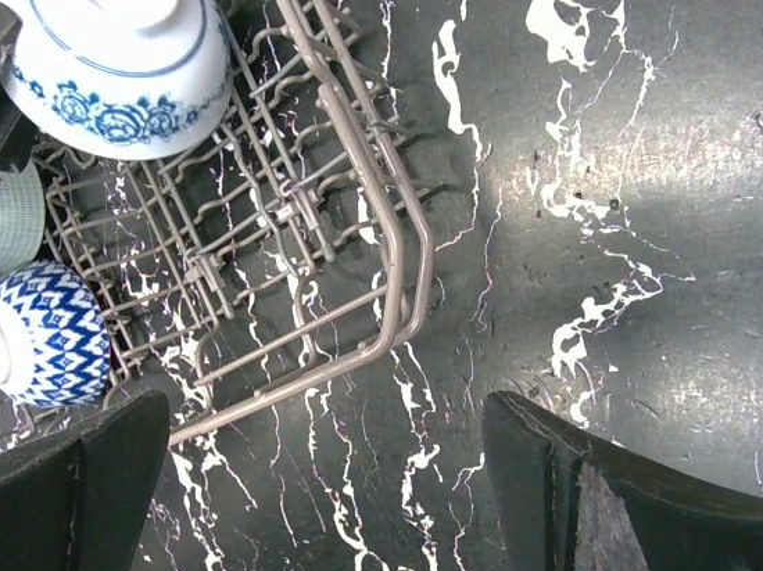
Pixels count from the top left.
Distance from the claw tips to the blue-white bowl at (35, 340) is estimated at 29.6 centimetres.
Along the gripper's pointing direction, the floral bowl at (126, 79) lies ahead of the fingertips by 16.1 centimetres.
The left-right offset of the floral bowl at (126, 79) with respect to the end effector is 9.1 centimetres left.
